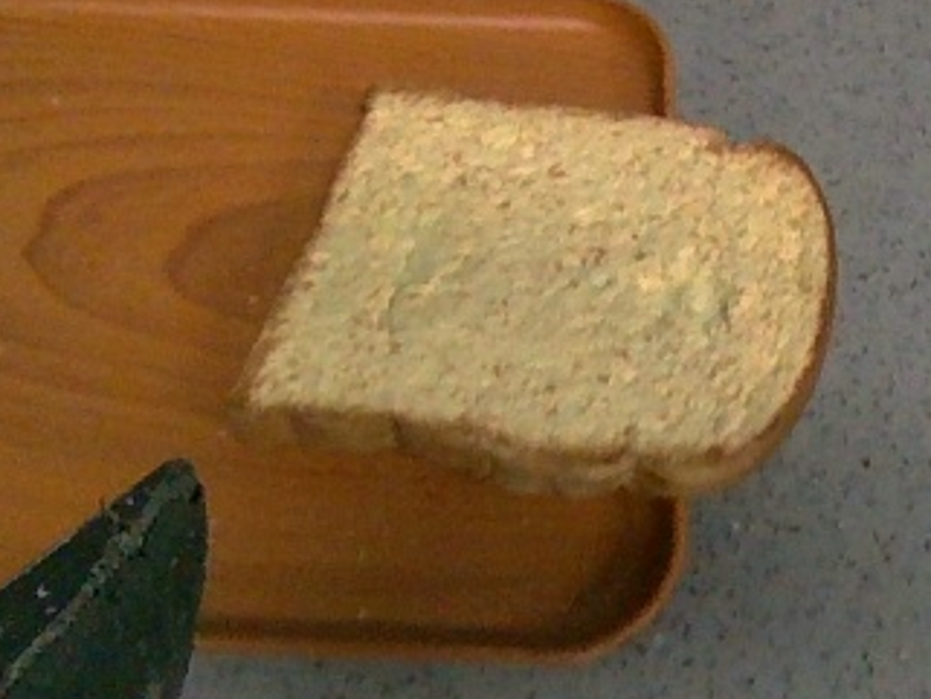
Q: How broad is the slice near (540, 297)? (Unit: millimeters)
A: 139 mm
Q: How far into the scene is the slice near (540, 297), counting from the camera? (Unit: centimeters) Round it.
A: 30 cm
